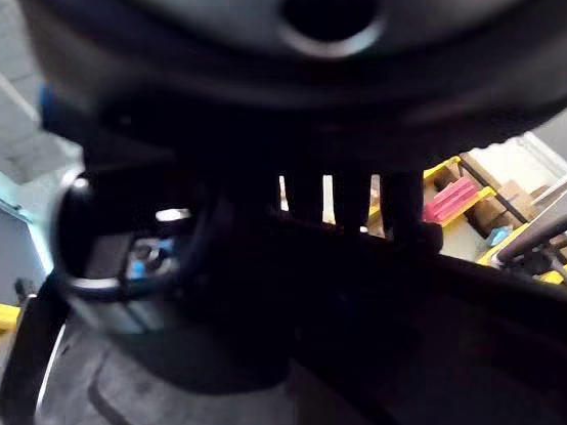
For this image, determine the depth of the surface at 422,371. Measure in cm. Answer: 9.6 centimeters
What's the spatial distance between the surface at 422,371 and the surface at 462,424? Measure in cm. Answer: 1.7 centimeters
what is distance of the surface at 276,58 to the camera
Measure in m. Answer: 0.048 meters
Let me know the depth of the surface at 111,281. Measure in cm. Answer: 7.6 centimeters
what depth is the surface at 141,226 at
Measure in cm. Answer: 7.9 centimeters
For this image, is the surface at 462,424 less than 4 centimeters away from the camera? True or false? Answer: false
